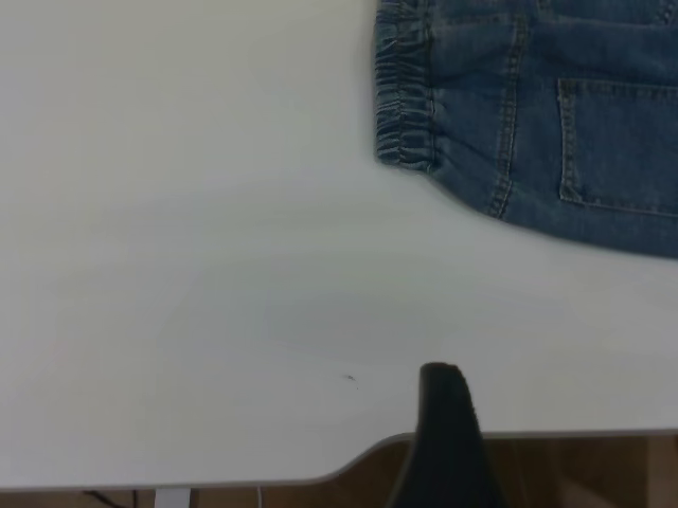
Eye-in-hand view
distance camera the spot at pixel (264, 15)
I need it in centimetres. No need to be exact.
54 cm

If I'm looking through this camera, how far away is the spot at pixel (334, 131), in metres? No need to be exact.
0.48 m

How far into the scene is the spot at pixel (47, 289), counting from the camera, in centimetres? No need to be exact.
40 cm

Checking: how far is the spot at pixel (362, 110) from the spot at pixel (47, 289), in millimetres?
252 mm

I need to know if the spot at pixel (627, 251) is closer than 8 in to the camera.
no

